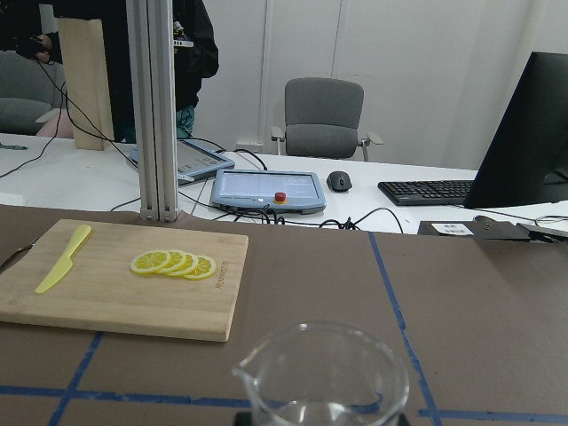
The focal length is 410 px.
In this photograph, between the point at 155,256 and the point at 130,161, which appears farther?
the point at 130,161

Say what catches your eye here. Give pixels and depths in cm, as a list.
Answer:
- black monitor [526, 133]: 77.9 cm

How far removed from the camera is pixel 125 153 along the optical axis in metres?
1.343

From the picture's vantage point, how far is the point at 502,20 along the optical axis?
94.15 inches

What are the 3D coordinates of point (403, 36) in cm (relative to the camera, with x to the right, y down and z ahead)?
(69.8, -103.3, 242.2)

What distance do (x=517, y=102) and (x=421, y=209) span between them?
462mm

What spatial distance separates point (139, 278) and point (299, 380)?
272mm

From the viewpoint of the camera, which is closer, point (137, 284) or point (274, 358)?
point (274, 358)

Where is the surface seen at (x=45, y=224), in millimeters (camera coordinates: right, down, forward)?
(-422, 24, 722)

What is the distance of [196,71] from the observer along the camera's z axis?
64.12 inches

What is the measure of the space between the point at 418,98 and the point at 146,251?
2.346 meters

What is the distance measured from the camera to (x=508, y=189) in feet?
2.809

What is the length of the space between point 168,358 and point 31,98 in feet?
7.547

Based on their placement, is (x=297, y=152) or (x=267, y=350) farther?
(x=297, y=152)

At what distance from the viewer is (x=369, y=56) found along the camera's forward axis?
97.03 inches

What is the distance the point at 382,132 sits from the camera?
2684 mm

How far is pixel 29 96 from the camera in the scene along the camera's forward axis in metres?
2.239

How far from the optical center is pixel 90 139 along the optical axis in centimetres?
133.6
